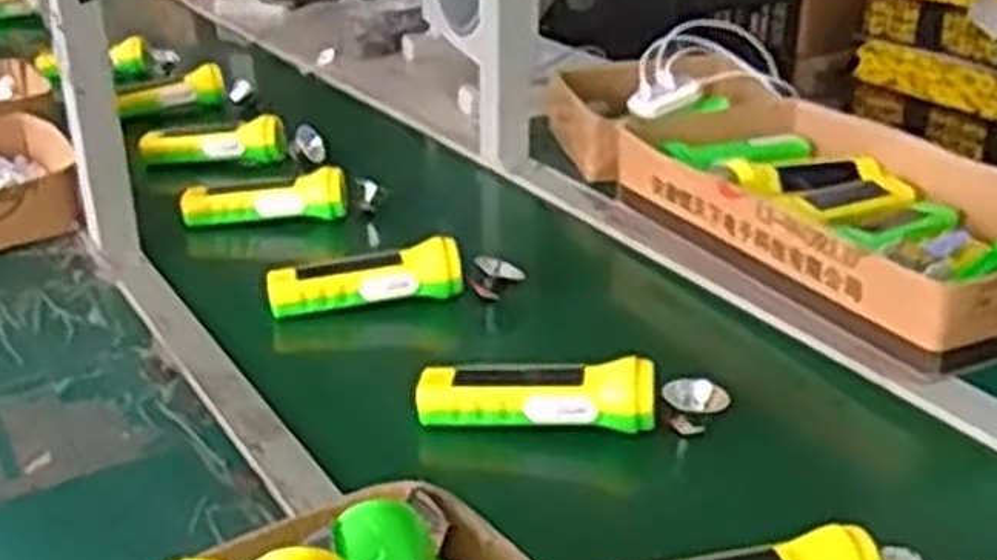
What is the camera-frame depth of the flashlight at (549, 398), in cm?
85.4
